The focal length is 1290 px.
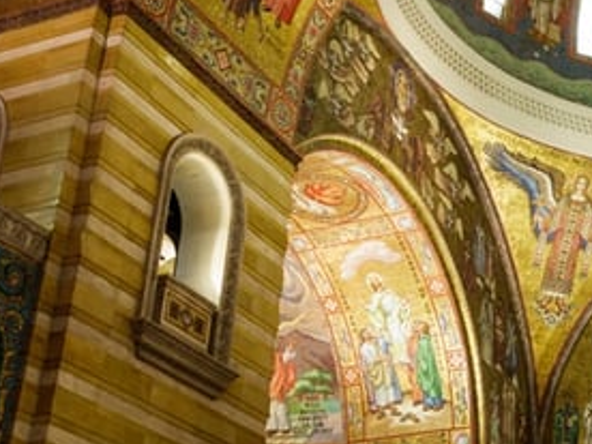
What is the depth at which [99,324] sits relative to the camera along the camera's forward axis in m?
12.1

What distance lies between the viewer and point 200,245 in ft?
45.5

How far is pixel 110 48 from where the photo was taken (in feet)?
42.7

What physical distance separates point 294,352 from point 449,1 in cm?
829

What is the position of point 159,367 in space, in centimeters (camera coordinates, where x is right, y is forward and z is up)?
(-126, 1267, -139)

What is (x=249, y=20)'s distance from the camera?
14625 millimetres

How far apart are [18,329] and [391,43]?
9.15m

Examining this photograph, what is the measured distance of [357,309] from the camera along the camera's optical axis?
21.1 metres

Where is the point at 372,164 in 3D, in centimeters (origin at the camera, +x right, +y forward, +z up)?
(110, 1858, 83)

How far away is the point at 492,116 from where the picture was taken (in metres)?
21.1

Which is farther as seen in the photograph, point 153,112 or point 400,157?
point 400,157

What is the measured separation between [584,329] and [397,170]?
6.14 metres

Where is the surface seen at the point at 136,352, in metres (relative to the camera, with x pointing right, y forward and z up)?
(-1.45, 12.47, -1.22)

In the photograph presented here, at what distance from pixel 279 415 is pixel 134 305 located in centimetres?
1425

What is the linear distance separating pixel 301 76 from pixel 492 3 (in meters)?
7.03

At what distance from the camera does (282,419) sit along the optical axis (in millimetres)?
26457

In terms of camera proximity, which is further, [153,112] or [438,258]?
[438,258]

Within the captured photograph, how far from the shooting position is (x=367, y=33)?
18787mm

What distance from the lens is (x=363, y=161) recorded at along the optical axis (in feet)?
60.6

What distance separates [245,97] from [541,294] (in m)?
10.1
